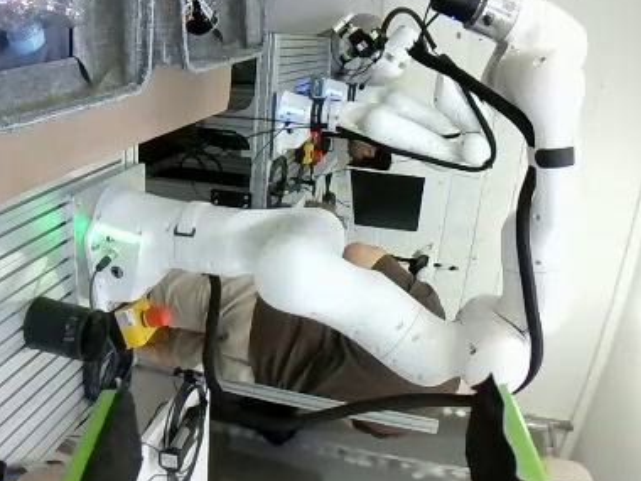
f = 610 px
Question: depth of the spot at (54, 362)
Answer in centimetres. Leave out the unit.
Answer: 89

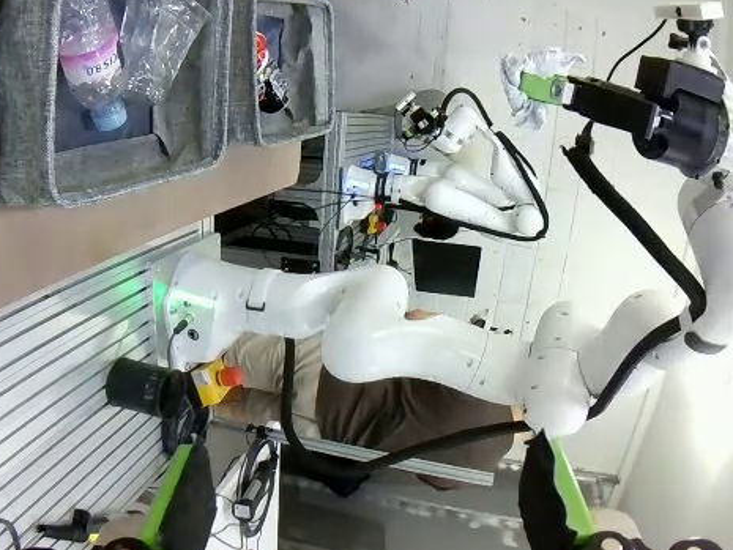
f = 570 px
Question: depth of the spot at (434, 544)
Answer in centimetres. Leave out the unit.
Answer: 355

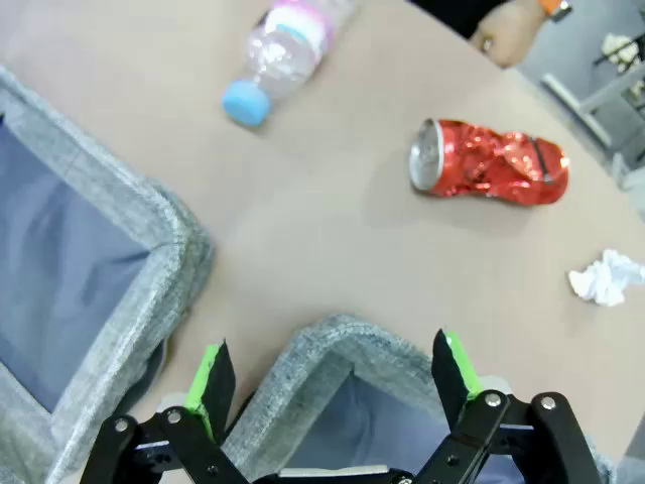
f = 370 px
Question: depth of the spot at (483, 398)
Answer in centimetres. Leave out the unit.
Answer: 9

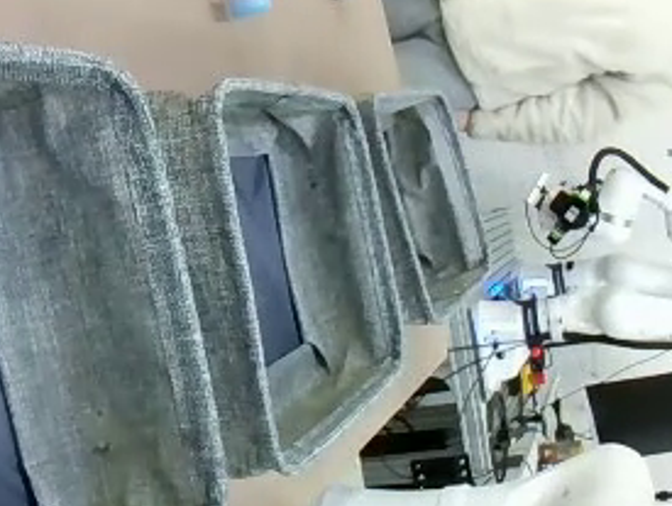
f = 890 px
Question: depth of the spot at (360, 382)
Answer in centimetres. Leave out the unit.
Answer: 68

